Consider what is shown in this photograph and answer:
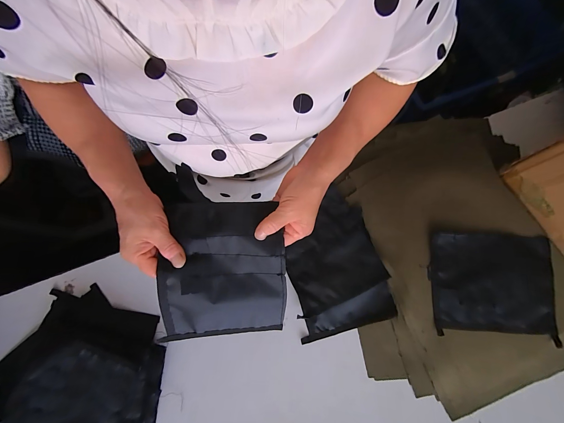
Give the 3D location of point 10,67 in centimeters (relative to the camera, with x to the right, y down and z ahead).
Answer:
(-29.0, -15.4, 27.4)

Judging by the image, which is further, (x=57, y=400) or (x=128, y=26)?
(x=57, y=400)

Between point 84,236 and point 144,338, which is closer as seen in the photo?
point 144,338

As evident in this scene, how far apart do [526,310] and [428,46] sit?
0.437 metres

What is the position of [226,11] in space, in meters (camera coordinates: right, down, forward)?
(-0.038, -0.136, 0.174)

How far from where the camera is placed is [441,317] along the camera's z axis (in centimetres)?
41.8

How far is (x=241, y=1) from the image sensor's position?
17.1 centimetres

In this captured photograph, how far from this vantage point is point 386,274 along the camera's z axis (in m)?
0.432

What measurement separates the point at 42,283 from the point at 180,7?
517 millimetres

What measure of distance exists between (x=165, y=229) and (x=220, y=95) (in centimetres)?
17.5

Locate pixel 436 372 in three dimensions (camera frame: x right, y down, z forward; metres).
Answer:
(0.248, 0.259, 0.413)

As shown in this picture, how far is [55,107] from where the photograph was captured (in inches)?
11.78

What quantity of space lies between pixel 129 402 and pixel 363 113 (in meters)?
0.520

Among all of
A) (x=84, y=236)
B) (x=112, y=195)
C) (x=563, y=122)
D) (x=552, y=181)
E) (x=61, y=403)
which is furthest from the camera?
(x=84, y=236)

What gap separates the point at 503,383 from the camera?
0.419 m

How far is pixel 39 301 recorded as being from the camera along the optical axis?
17.32 inches

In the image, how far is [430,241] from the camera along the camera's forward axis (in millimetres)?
445

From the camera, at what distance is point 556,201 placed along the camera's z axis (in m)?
0.410

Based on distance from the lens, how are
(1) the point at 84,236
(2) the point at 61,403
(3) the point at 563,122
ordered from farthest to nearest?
(1) the point at 84,236 → (3) the point at 563,122 → (2) the point at 61,403

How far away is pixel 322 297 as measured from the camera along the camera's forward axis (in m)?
0.437

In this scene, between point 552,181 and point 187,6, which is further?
point 552,181

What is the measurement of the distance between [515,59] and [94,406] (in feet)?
5.590

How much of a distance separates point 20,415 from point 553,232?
860 millimetres
